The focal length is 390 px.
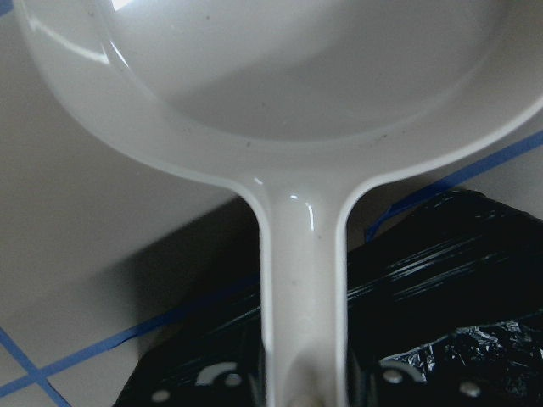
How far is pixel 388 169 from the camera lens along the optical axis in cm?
14.3

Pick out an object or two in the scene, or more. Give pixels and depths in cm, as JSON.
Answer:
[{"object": "black-bagged bin", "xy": [441, 281], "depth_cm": 22.0}]

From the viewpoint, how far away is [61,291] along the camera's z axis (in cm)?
29.5

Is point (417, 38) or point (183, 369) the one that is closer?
point (417, 38)

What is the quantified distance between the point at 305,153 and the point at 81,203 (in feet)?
0.580

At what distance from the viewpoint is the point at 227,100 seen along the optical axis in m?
0.189

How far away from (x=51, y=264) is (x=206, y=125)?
0.600 feet

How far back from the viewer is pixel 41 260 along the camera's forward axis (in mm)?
287

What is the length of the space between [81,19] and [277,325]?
15.2cm

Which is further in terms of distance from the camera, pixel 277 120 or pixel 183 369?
pixel 183 369

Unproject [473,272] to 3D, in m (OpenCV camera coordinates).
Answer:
(0.110, 0.037, 0.215)

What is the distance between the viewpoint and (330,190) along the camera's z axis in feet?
0.463

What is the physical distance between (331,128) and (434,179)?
0.131 metres

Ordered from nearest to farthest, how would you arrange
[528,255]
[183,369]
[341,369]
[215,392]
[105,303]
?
[215,392] → [341,369] → [528,255] → [183,369] → [105,303]

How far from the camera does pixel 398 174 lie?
13.8cm

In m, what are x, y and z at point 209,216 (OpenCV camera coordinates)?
(-0.045, 0.009, 0.284)

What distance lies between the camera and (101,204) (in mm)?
276

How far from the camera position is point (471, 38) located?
181mm
